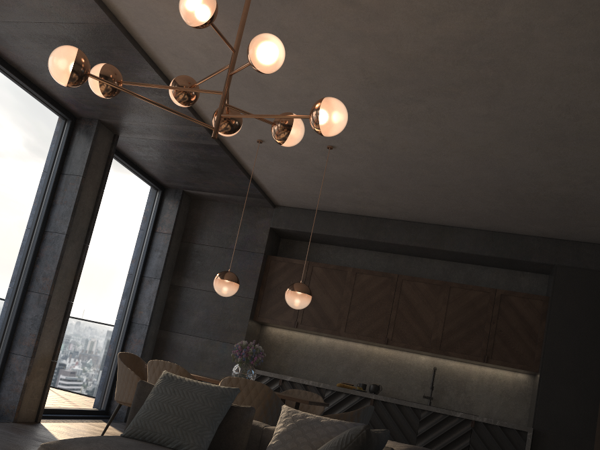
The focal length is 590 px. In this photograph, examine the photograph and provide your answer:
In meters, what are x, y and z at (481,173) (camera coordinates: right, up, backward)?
(1.63, 0.46, -5.45)

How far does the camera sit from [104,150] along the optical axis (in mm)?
6164

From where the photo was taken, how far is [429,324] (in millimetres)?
6883

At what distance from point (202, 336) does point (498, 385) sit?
3.63m

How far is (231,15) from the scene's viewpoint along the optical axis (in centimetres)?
393

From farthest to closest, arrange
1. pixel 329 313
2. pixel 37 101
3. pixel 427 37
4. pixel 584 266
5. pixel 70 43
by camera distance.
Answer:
1. pixel 329 313
2. pixel 584 266
3. pixel 37 101
4. pixel 70 43
5. pixel 427 37

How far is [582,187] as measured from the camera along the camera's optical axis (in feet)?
17.3

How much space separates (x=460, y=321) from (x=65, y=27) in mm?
4967

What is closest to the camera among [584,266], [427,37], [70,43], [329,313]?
[427,37]

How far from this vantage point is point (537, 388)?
6285mm

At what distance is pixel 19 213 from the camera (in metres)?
5.48

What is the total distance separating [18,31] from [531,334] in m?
5.76

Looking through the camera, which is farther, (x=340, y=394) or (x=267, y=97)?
(x=340, y=394)

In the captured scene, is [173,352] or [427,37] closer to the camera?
[427,37]

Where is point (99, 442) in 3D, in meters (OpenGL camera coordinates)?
(-1.02, -1.10, -2.90)

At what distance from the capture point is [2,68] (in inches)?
203

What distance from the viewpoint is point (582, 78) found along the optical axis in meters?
3.80

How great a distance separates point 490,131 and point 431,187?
1.40 meters

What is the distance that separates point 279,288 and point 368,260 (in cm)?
121

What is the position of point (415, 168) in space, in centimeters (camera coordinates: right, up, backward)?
(108, 52, -564)

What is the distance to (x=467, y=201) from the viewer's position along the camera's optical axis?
6.19m

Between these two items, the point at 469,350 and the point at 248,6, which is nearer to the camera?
the point at 248,6

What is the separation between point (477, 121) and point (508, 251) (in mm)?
2672
